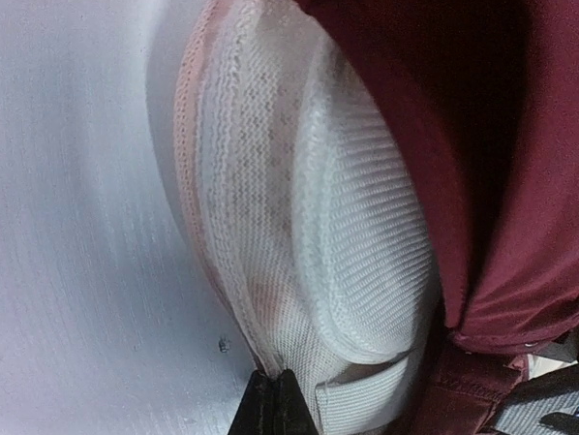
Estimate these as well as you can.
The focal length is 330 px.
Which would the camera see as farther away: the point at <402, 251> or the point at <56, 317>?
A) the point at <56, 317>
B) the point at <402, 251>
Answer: B
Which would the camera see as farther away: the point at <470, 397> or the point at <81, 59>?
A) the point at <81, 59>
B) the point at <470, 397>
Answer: B
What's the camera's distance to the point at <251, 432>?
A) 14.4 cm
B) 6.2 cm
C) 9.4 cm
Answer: B
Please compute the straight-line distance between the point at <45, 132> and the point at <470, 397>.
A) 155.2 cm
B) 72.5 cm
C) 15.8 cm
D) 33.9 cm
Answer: C
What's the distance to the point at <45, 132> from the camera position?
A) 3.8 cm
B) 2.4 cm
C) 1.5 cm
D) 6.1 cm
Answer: D
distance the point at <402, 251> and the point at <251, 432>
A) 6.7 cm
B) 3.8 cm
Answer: A
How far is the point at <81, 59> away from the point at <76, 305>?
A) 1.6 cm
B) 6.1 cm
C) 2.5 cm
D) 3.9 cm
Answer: B
